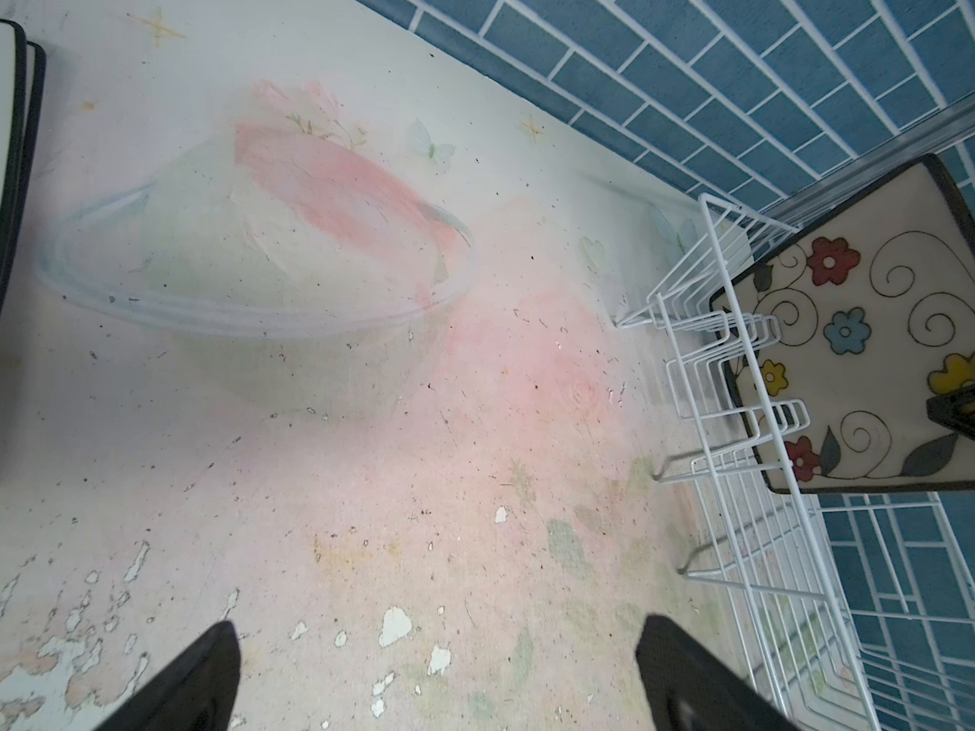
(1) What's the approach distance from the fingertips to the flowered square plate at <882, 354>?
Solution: 0.251 m.
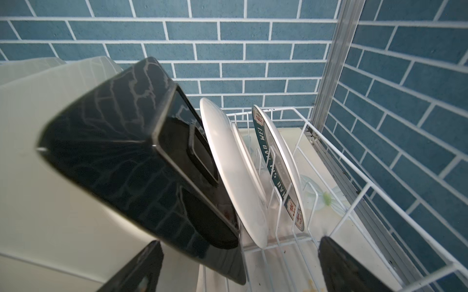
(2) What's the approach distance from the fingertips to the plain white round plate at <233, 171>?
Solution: 0.066 m.
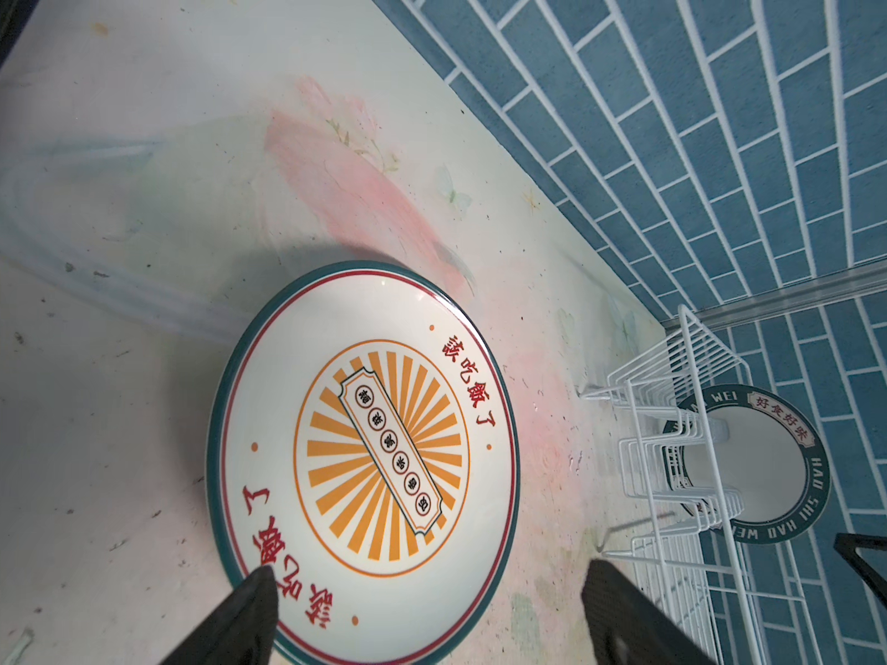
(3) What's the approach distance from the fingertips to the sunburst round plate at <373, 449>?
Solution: 0.110 m.
